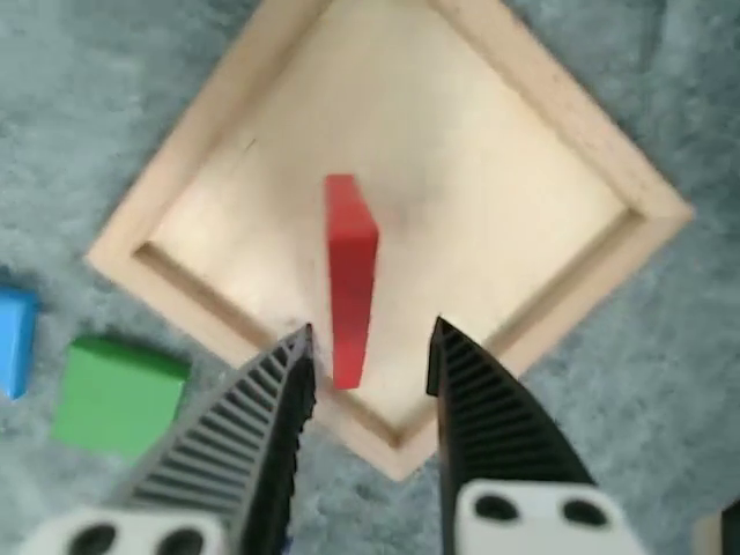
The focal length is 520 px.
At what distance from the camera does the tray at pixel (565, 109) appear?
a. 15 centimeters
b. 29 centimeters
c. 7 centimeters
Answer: a.
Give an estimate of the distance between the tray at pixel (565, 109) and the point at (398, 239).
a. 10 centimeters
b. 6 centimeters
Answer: b.
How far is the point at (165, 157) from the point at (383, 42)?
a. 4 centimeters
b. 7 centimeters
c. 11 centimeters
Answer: b.
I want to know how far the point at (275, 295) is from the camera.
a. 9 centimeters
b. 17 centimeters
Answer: b.
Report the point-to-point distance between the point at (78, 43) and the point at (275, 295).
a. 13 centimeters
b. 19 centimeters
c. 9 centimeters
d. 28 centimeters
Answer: c.
